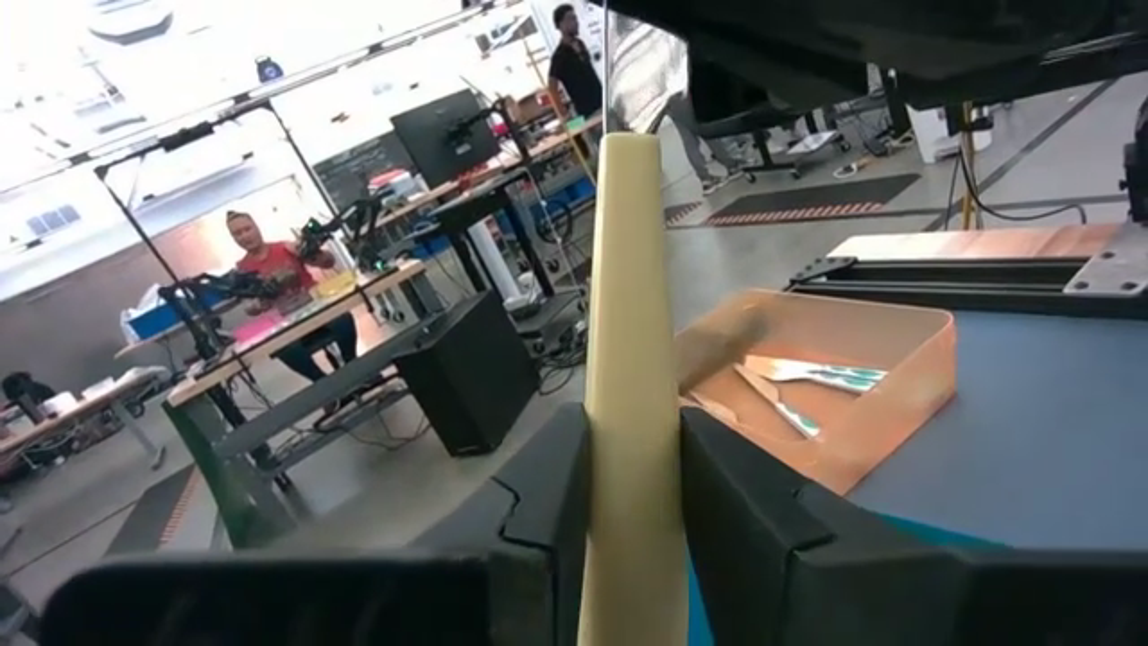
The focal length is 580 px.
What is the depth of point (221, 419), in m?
2.817
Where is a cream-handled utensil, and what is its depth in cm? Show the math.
Position in the image: (626, 359)
Edge pixels: (585, 389), (677, 389)
Span in pixels = 677 - 585 = 92 px
Real span ≈ 1.5 cm
Distance = focal length · real span / span in pixels = 580 · 1.5 / 92 = 9.5 cm
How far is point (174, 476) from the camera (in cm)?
417.4
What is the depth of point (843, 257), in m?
0.748
